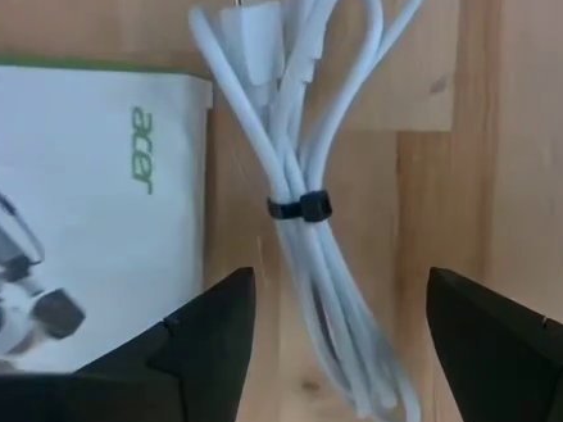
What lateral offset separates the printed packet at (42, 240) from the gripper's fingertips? My estimate is 8.1 centimetres to the left.
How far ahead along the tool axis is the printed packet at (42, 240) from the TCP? 0.5 centimetres or so.
